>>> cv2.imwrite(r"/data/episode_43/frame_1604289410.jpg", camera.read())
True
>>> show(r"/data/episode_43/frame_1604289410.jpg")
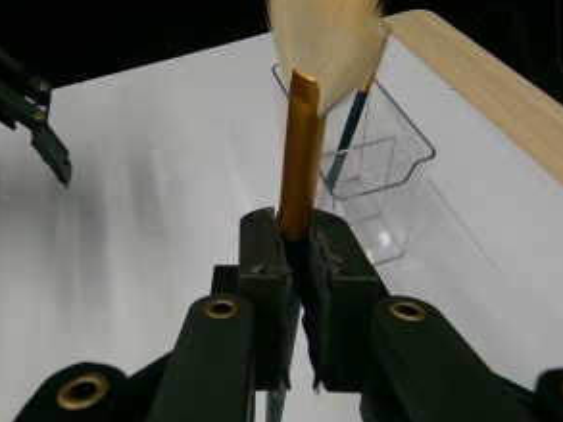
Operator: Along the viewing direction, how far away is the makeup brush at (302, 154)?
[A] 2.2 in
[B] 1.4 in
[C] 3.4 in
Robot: C
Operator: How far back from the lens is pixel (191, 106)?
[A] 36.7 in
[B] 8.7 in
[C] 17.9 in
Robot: C
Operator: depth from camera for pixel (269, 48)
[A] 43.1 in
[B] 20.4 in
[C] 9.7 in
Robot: B
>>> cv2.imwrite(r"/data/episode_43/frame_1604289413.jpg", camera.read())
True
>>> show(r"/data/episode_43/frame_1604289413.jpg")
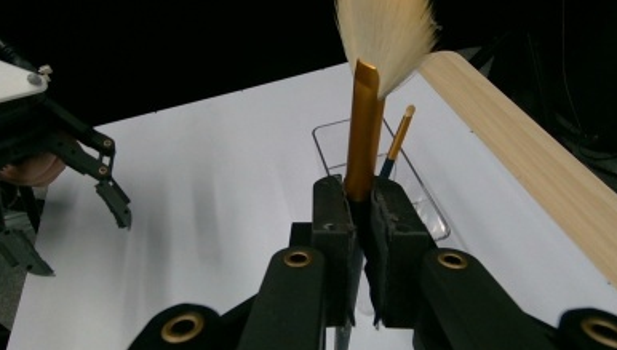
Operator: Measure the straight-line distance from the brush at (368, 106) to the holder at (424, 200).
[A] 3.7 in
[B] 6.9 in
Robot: B
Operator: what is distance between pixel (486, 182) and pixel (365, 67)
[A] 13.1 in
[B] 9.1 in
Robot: A
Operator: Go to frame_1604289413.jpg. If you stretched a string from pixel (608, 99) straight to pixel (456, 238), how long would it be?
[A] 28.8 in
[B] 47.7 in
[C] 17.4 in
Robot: B
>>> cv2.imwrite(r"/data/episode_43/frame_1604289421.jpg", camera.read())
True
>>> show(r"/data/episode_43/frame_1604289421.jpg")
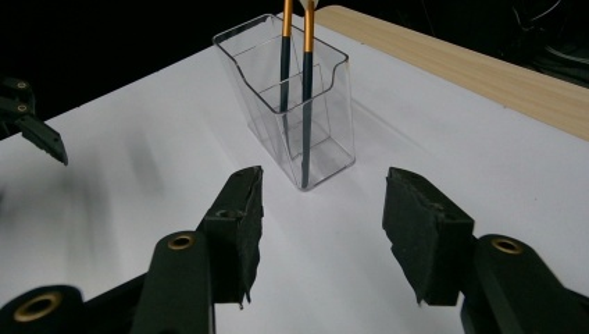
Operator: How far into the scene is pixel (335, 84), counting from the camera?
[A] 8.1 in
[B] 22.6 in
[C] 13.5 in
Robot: A
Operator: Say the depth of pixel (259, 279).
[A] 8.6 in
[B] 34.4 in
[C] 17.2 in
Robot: A
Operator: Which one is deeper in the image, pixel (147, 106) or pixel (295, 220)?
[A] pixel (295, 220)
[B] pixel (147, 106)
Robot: B
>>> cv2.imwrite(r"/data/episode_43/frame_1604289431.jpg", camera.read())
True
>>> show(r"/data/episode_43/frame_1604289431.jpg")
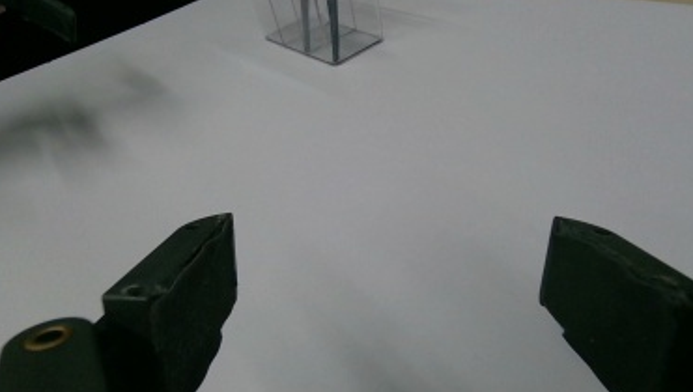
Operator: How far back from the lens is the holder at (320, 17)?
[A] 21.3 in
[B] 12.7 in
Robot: B
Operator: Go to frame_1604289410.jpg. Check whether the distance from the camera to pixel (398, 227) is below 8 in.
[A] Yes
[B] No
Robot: B
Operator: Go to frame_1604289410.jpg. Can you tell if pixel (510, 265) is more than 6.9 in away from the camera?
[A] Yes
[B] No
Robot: A
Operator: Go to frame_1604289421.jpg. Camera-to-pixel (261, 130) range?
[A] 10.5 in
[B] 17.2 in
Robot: A
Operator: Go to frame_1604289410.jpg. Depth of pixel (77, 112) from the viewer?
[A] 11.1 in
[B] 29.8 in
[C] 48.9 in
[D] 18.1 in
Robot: D
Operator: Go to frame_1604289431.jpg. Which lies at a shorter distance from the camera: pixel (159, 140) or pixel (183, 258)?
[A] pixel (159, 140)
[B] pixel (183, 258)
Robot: B
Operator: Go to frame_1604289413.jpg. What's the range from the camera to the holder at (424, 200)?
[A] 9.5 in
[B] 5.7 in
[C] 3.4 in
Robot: A
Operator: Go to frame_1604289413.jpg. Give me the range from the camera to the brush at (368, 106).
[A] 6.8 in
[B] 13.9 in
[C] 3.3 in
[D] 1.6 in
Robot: C
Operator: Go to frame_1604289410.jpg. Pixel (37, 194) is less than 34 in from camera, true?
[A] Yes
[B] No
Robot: A
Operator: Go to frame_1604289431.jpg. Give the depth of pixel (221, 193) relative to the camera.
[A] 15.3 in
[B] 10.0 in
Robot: B
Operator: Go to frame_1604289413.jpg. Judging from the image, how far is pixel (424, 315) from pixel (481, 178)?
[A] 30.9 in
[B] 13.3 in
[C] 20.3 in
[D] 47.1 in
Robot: B
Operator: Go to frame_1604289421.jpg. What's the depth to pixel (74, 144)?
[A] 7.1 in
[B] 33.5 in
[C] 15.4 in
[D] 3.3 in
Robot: C
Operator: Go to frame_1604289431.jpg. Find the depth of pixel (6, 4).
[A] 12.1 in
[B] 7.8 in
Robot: A
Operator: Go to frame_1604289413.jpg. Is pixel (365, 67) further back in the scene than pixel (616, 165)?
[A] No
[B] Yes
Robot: A
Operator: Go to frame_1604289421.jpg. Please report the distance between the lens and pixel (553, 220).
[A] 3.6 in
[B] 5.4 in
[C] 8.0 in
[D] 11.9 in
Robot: C
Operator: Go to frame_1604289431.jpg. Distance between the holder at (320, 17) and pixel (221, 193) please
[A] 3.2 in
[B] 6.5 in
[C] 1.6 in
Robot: B
